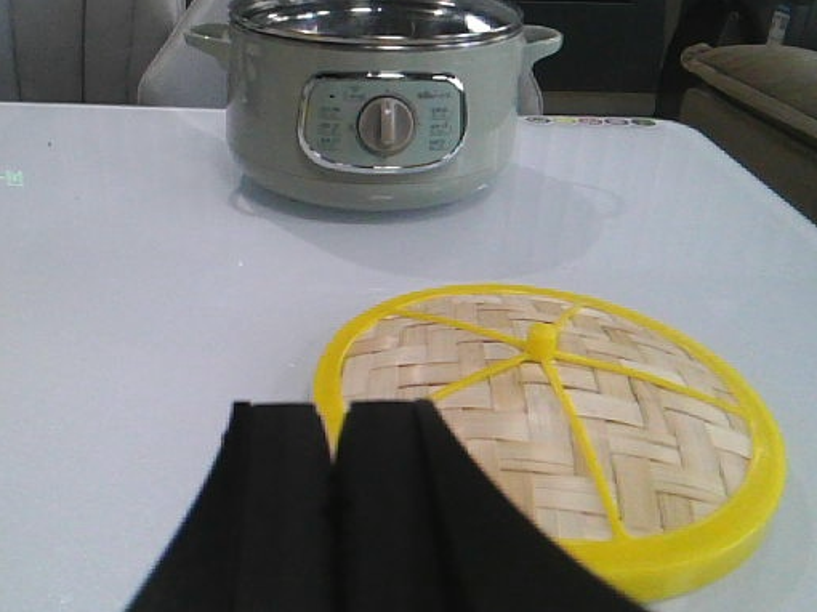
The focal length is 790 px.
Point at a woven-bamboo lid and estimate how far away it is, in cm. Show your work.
Pixel: (547, 428)
Endpoints: (367, 310), (768, 524)
Span in the image = sqrt((768 - 367)**2 + (524 - 310)**2) = 455 px
Physical span ~ 21.9 cm
Distance = focal length * physical span / span in the image = 790 * 21.9 / 455 = 38.0 cm
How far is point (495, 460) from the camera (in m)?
0.335
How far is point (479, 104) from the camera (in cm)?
58.6
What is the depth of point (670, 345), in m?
0.428
